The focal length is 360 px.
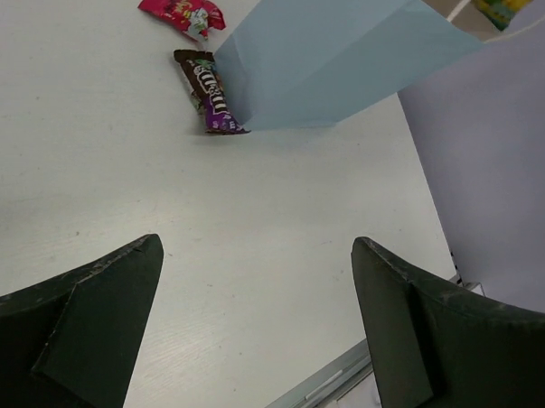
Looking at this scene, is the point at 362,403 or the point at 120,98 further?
the point at 362,403

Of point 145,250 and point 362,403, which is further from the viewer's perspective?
point 362,403

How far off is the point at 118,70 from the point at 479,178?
0.68 meters

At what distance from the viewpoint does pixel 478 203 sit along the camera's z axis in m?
0.73

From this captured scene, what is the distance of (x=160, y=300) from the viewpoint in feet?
1.21

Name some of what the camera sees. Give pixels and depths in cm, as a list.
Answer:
- dark purple wrapper (207, 90): 43.0 cm
- red packet (183, 6): 43.7 cm

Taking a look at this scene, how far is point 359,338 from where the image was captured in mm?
528

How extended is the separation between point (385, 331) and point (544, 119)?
714 mm

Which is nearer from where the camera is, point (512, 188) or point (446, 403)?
point (446, 403)

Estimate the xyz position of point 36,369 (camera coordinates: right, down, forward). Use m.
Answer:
(-0.048, 0.034, 0.071)

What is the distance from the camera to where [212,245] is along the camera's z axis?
41.8 cm

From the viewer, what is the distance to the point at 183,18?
0.44m

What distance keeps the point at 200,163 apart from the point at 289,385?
0.30 m

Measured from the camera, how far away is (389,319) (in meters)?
0.10

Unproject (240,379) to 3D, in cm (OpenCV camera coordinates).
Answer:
(-3.6, 20.0, 40.1)

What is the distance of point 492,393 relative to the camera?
6.0cm

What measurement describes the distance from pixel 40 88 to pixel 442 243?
728 mm

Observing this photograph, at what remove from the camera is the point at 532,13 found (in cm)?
61.6
